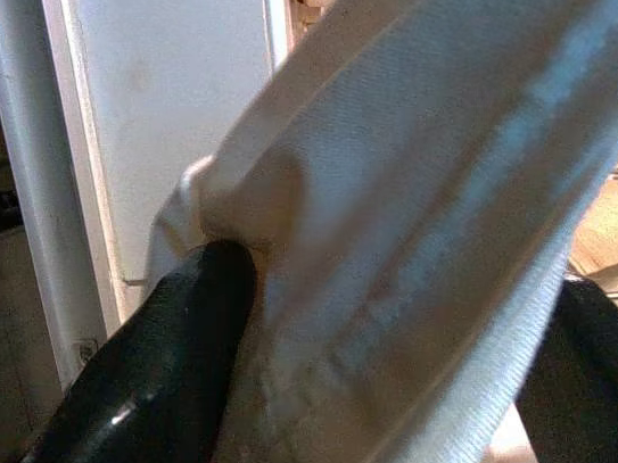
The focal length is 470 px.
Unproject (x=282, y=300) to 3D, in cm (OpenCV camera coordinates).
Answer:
(-0.4, 1.2, 7.9)

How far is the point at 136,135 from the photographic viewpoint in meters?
0.345

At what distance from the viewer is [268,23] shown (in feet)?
1.098

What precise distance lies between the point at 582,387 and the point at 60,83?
1.181 ft

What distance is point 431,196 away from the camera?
0.215 feet

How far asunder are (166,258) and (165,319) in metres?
0.041

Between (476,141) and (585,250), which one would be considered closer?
(476,141)

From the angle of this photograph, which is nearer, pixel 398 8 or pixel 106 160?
pixel 398 8

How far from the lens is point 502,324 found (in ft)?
0.201

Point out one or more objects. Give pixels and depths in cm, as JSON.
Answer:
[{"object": "garment", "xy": [438, 192], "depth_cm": 6.5}]

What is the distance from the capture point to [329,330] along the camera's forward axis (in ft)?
0.238

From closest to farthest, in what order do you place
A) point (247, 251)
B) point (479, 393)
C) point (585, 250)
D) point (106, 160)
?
point (479, 393)
point (247, 251)
point (106, 160)
point (585, 250)

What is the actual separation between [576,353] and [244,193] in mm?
60

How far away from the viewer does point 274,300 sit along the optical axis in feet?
0.265

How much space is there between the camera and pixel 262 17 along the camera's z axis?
1.093 feet

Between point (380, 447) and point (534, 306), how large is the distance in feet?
0.092

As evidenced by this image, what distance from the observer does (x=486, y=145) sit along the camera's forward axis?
0.203 feet

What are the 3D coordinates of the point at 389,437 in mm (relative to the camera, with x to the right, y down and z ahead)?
(11, 28, 62)
